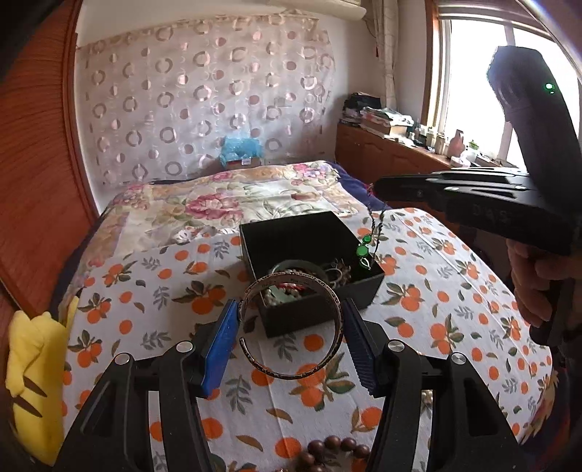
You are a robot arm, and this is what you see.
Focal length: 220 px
[request] Pixel (169, 277) and pixel (151, 95): which of them is farther from the lens?
[reply] pixel (151, 95)
[request] Roughly how far is pixel (169, 277) from pixel (151, 95) in the actual scene?
[reply] about 187.6 cm
[request] Give me the range from the camera to pixel (102, 188).
[reply] about 148.4 cm
[request] Depth to pixel (226, 329), please.
[reply] about 9.4 cm
